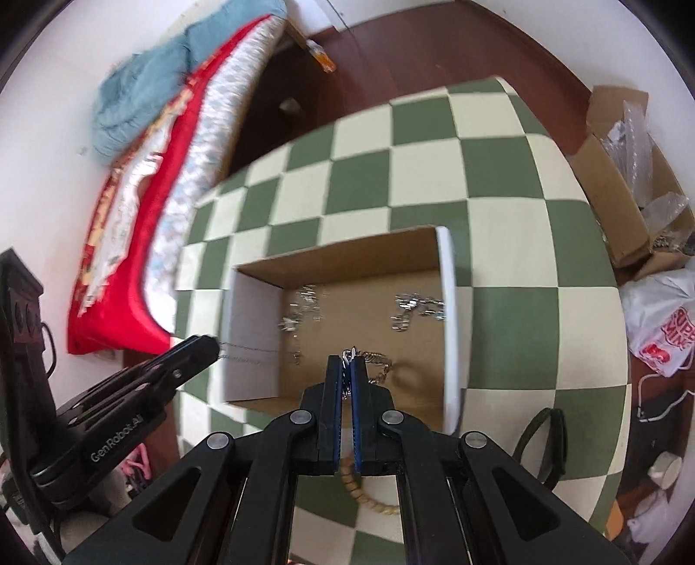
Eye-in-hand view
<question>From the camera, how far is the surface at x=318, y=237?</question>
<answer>Roughly 0.271 m</answer>
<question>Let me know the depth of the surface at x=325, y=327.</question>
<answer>Roughly 0.243 m</answer>
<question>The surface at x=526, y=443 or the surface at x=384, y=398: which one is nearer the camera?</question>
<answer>The surface at x=384, y=398</answer>
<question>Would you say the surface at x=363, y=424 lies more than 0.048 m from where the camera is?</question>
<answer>Yes</answer>
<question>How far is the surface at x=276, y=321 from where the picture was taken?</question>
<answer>Roughly 0.260 m</answer>
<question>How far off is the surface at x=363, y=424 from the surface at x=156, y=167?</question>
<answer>Roughly 0.792 m</answer>
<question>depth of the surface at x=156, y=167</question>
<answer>Roughly 0.530 m</answer>
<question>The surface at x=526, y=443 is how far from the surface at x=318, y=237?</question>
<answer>Roughly 0.263 m</answer>
